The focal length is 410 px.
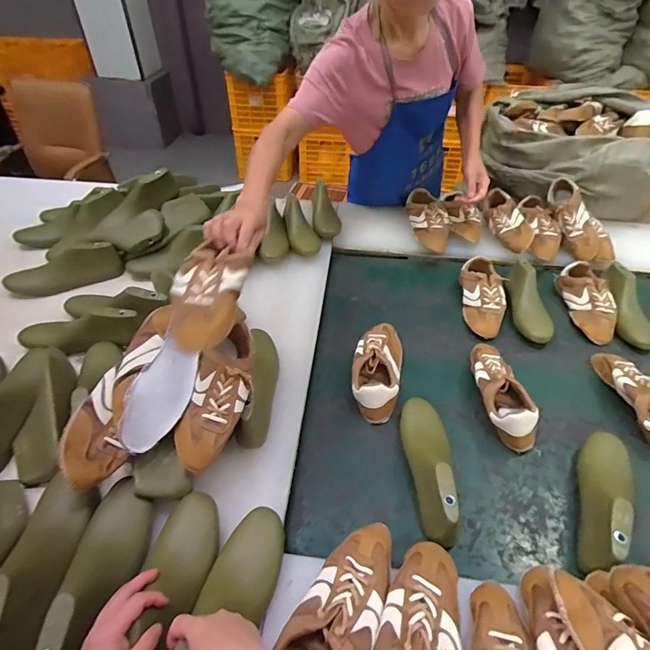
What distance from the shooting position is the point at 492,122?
134.2cm

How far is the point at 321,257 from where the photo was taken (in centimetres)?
114.8

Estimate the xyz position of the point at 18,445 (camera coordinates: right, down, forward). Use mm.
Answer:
(-500, 197, 674)

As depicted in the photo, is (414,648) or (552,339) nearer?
(414,648)

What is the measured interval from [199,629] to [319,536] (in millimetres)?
259

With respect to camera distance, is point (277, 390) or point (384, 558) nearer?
point (384, 558)

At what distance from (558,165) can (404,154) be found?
0.475 m

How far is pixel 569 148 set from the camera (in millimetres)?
1199

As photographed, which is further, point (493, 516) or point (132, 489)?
point (493, 516)

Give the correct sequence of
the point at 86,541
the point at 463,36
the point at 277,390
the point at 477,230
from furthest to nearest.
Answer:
1. the point at 477,230
2. the point at 463,36
3. the point at 277,390
4. the point at 86,541

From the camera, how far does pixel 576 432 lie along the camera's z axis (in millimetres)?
803

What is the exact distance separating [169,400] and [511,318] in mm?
818

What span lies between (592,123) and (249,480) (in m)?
1.527

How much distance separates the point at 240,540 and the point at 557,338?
0.837 m

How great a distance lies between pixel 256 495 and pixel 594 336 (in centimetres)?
84.4

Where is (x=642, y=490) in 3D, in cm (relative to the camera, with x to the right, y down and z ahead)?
(55.5, 29.0, 72.3)

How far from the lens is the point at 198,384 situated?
2.140 ft

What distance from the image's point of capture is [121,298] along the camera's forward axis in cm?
83.2

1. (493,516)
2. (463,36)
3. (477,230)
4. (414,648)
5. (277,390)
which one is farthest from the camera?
(477,230)

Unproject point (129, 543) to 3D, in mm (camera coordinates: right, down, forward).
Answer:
(-271, 302, 573)

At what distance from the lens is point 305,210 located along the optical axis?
3.873ft

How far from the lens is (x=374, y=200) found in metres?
1.345

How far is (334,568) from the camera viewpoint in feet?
1.806
